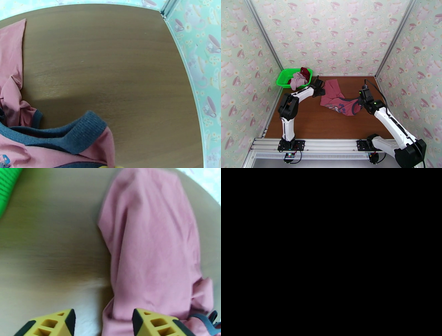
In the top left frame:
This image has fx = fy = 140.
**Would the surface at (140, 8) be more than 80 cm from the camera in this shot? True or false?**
False

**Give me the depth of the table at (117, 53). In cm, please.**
Around 34.5 cm.

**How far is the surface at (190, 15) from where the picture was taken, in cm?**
It's 38.3 cm away.

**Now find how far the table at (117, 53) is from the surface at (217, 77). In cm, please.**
Best guess: 29.6 cm.

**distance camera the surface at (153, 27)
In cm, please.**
Looks like 41.7 cm.

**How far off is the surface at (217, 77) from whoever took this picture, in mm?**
316 mm from the camera.

